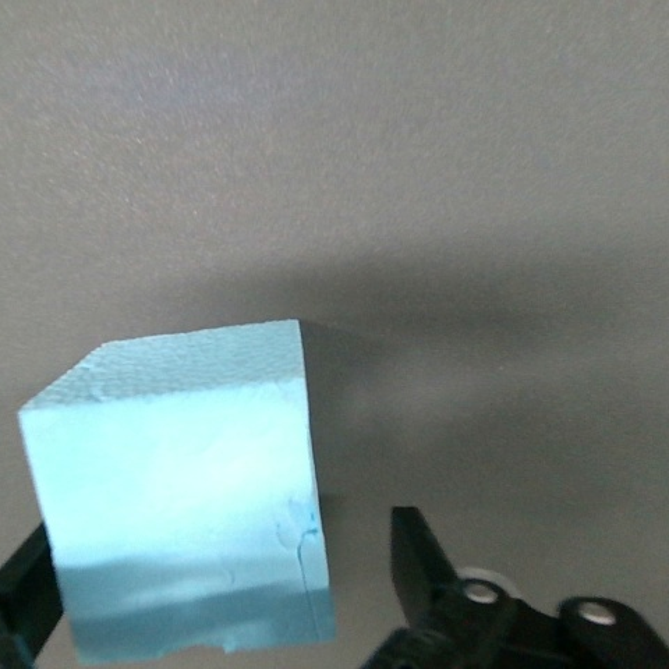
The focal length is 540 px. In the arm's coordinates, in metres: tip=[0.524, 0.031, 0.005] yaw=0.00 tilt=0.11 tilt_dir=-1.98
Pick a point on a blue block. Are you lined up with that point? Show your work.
Blue block: pixel (170, 445)
Going straight down, the gripper lands at: (241, 527)
Offset right in the image ≈ -0.007 m
Offset up in the image ≈ 0.053 m
Image right, in the arm's axes = (cos(yaw), sin(yaw)) = (cos(0.00), sin(0.00)) = (1.000, 0.000)
Image up, in the arm's axes = (-sin(yaw), cos(yaw)) = (0.000, 1.000)
Move = offset right × image right + offset up × image up = -0.007 × (1.000, 0.000) + 0.053 × (0.000, 1.000) = (-0.007, 0.053) m
Target = tip + move = (0.524, 0.031) + (-0.007, 0.053) = (0.517, 0.084) m
Length of the move = √((-0.007)² + 0.053²) = 0.053 m
Lined up (within 0.02 m)? 0.053 ≥ 0.02, so no
